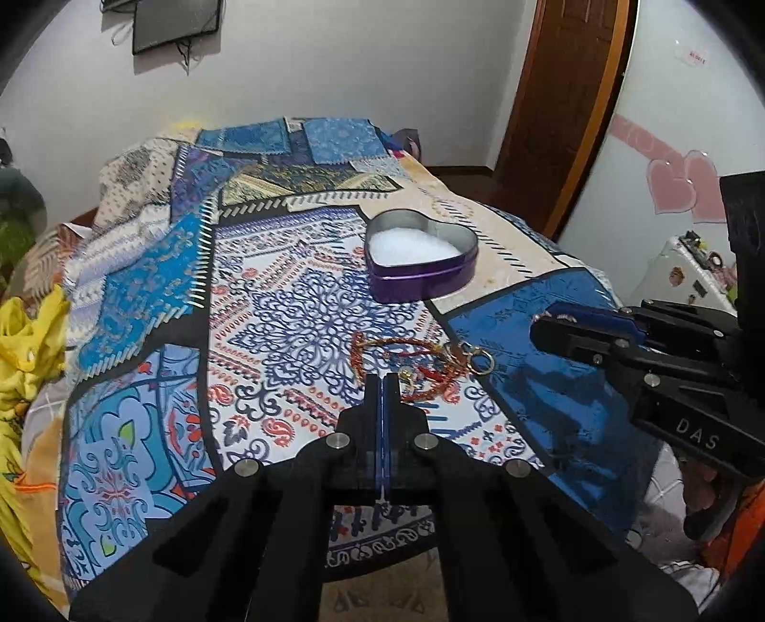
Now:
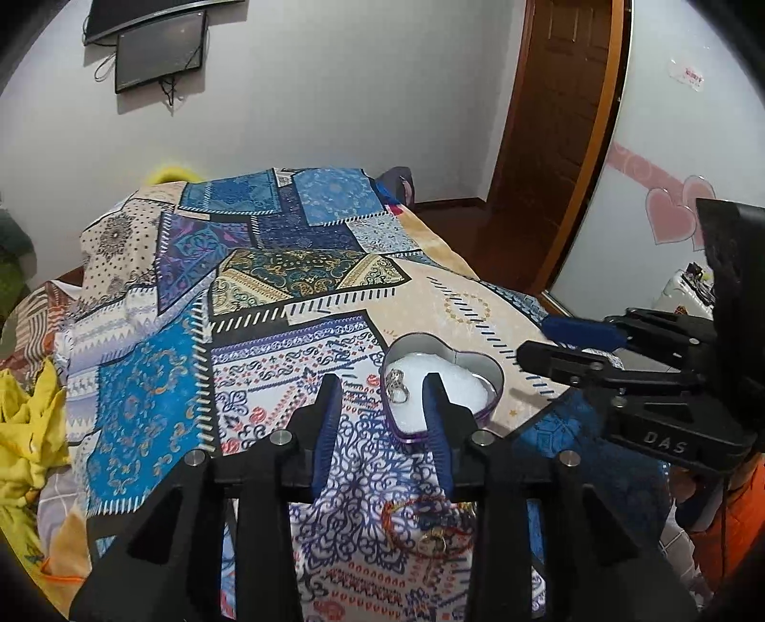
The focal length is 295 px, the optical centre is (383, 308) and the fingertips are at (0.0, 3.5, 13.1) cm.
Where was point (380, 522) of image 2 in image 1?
[349, 357]
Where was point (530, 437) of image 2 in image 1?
[506, 301]
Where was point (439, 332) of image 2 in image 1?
[422, 211]
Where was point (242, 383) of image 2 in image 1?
[240, 252]
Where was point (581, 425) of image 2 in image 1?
[557, 299]
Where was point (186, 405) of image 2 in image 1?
[186, 266]
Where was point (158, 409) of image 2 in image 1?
[160, 272]
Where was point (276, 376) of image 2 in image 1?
[272, 246]
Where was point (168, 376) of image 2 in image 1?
[174, 247]
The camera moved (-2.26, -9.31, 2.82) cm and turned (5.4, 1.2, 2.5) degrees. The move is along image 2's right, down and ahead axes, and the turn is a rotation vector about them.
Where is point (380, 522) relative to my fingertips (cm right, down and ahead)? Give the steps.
Match in image 1: (349, 357)
Lens distortion: too large to triangulate
Depth ≈ 16.1 cm
Right of the camera ≈ -0.2 cm
Down from the camera ≈ 14.5 cm
From the fingertips = (right, down, depth) − fingertips = (-0.2, 14.5, 16.1) − (0.0, 3.5, 13.1) = (-0.2, 11.0, 3.0) cm
Would closing now pinch that exact spot? no
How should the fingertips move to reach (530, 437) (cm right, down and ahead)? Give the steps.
Match in image 1: (506, 301)
Lens distortion: too large to triangulate
Depth ≈ 20.1 cm
Right of the camera ≈ 11.9 cm
Down from the camera ≈ 10.4 cm
From the fingertips = (right, down, depth) − fingertips = (11.9, 10.4, 20.1) − (0.0, 3.5, 13.1) = (11.9, 6.9, 7.0) cm
Would closing now pinch that exact spot? no
